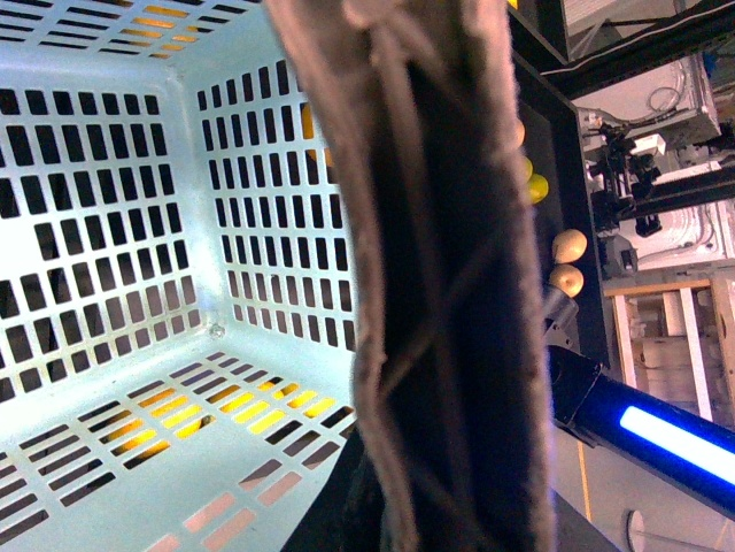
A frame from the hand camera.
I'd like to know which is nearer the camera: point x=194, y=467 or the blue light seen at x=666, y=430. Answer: Point x=194, y=467.
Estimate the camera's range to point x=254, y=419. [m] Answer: Approximately 0.273 metres.
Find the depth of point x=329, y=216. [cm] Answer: Approximately 27.7 centimetres.
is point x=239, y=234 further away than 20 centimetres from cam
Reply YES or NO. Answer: YES.
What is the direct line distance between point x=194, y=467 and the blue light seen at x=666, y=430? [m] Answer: Approximately 0.311 metres.
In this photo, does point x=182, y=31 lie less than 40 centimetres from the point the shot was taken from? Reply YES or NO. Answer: YES.
